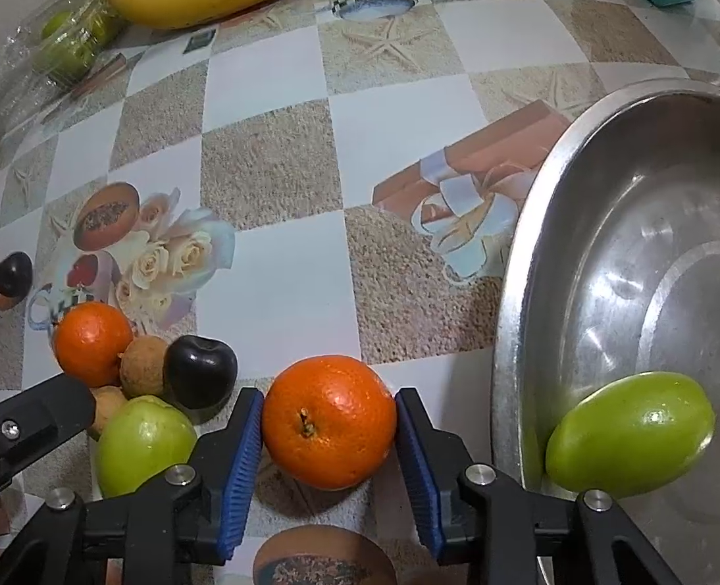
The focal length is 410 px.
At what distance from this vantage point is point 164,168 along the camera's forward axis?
18.1cm

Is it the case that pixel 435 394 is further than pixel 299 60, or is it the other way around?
pixel 299 60

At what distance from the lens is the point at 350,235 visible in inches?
5.93

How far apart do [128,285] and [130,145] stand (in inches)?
3.51

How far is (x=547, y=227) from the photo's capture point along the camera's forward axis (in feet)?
0.350

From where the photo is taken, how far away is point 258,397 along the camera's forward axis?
112 mm

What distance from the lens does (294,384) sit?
4.22 inches

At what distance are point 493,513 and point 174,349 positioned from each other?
11.3cm

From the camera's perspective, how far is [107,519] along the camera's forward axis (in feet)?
0.196

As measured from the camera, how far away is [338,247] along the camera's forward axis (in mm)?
150

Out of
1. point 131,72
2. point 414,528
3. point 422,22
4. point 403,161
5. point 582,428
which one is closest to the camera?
point 582,428

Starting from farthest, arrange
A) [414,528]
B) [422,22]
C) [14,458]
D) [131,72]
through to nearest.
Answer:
1. [131,72]
2. [422,22]
3. [414,528]
4. [14,458]

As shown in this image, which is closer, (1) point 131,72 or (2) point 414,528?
(2) point 414,528

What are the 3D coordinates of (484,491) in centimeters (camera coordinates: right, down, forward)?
(2.6, 3.9, 7.1)

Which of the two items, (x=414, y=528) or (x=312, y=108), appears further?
(x=312, y=108)

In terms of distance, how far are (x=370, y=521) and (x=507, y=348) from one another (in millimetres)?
74

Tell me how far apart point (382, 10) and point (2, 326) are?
0.991ft

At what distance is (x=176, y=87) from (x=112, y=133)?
0.050 metres

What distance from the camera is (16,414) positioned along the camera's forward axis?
0.230 feet

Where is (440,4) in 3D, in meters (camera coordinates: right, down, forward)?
(0.048, -0.158, 0.179)

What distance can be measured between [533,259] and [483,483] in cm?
6.1

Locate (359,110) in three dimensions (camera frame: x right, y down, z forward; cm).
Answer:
(0.1, -8.1, 16.6)

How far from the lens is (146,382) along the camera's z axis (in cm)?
13.1
